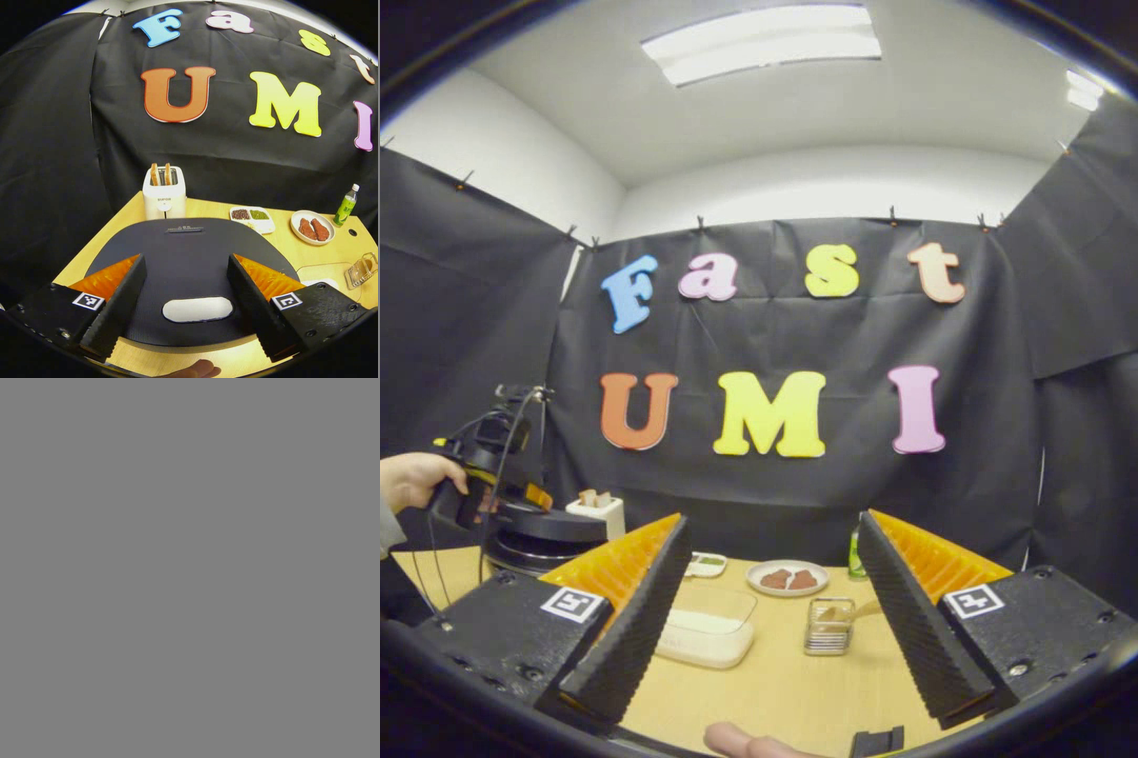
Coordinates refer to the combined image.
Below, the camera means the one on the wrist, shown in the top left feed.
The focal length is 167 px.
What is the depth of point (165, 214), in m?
0.417
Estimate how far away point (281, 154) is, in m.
0.571
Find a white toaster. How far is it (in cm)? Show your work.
Position in the image: (163, 197)
Edge pixels: (143, 192), (185, 189)
Apparent span = √((185 − 143)² + (192 − 189)²) = 42 px
Actual span ≈ 10.9 cm
Distance = focal length × actual span / apparent span = 167 × 10.9 / 42 = 43.3 cm
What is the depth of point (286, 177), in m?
0.605
